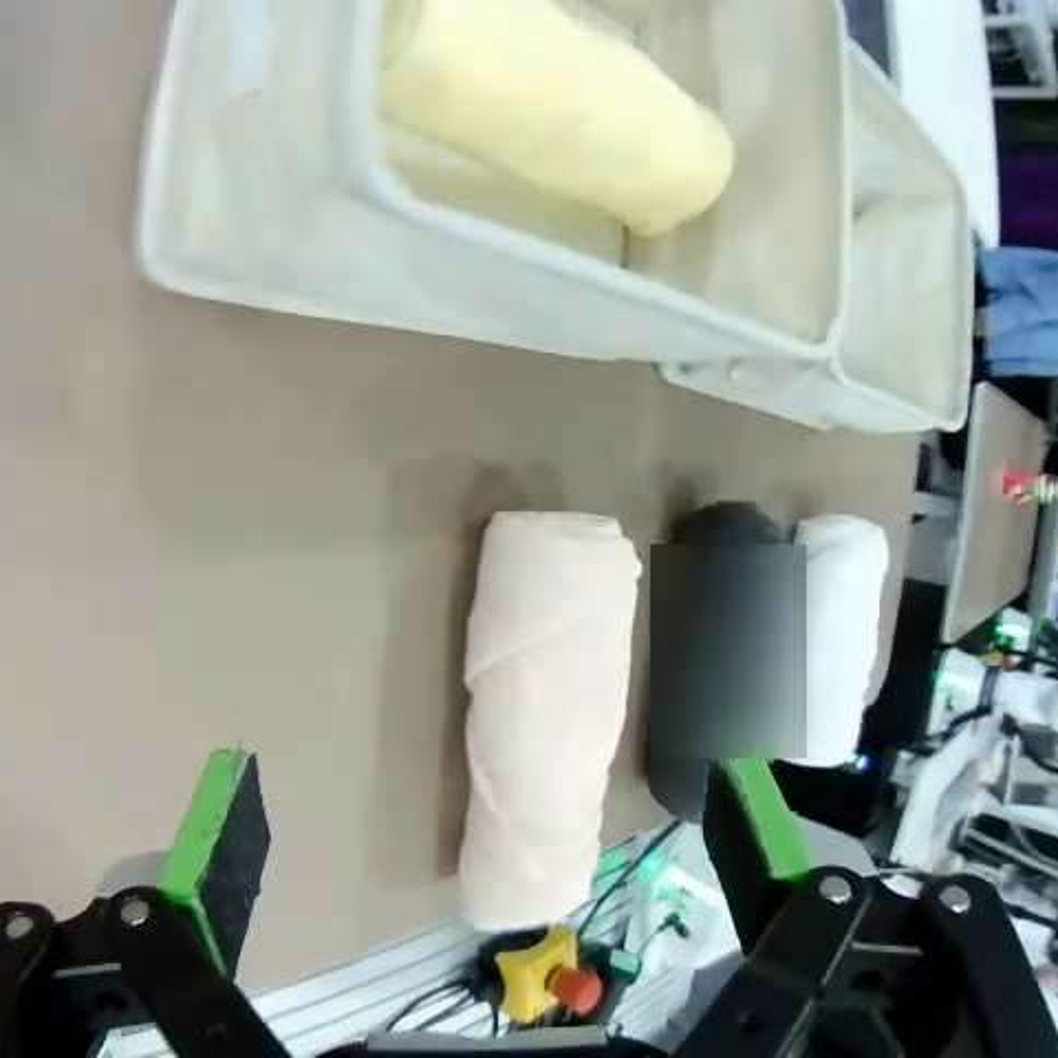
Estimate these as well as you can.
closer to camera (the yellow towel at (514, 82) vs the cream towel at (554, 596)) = yellow towel
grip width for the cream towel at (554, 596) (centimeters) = 7.6
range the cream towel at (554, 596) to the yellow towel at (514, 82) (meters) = 0.218
